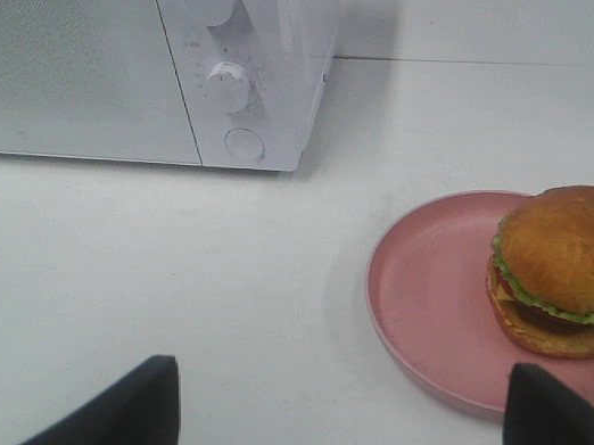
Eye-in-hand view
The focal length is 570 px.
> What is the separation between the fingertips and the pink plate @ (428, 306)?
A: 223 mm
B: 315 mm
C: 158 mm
B
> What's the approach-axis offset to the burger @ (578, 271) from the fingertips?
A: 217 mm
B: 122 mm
A
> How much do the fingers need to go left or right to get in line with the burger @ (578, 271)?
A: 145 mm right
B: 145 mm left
A
